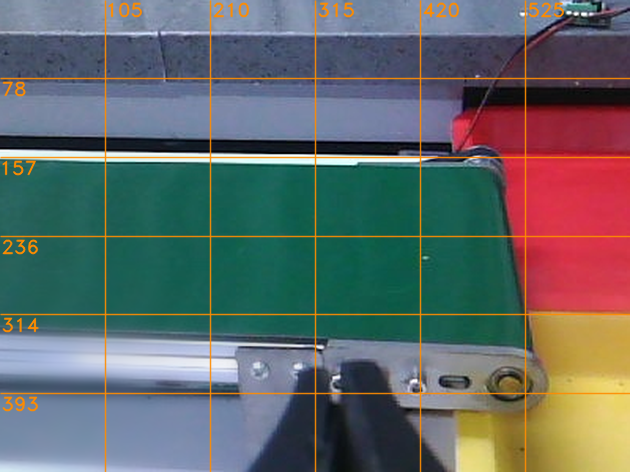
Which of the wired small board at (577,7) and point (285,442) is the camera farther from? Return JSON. {"result": "wired small board at (577,7)"}
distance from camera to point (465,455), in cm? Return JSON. {"result_cm": 29.4}
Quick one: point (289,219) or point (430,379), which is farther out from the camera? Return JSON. {"result": "point (289,219)"}
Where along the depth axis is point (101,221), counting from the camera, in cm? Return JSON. {"result_cm": 37.8}
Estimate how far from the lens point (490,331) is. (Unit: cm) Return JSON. {"result_cm": 29.0}
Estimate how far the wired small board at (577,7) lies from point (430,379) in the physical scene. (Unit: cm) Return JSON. {"result_cm": 35.2}
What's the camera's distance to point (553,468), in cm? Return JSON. {"result_cm": 32.1}
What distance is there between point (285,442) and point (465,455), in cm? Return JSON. {"result_cm": 22.1}
